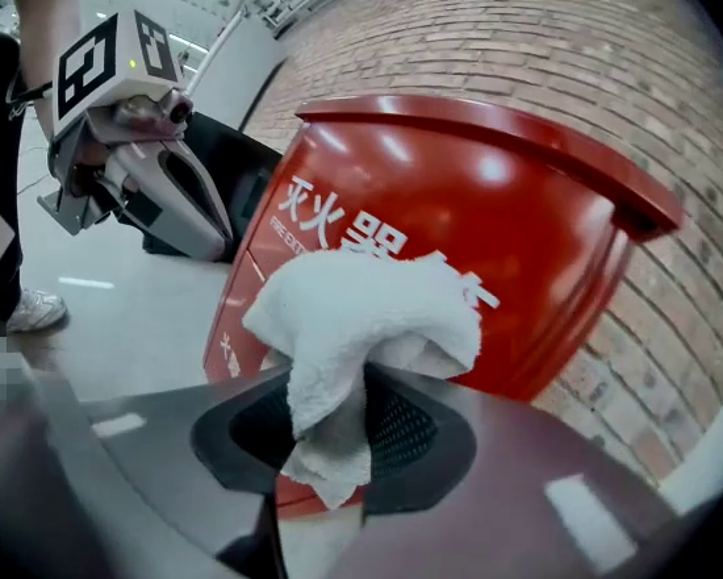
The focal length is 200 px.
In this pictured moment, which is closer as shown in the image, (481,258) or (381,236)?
(481,258)

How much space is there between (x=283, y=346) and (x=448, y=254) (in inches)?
4.20

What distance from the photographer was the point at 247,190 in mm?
576

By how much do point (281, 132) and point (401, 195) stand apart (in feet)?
3.57

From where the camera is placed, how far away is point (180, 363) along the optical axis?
313 millimetres

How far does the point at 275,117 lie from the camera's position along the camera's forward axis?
0.89 meters

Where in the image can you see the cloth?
[356, 312]

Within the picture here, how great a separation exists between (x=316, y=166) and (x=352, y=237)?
0.326 feet

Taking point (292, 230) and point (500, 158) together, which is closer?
point (500, 158)

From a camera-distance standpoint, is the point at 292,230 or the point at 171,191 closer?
the point at 171,191

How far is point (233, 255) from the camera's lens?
699 millimetres

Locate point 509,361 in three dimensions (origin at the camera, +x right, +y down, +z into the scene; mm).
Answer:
(73, 36, 86)

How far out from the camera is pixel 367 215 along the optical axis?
0.448 ft

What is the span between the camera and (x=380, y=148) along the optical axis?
134mm

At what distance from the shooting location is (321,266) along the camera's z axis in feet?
0.34

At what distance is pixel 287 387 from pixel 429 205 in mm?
123

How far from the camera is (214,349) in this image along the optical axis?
0.984 ft

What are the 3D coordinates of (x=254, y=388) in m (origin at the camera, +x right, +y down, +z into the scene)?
(-0.041, 0.040, 0.068)
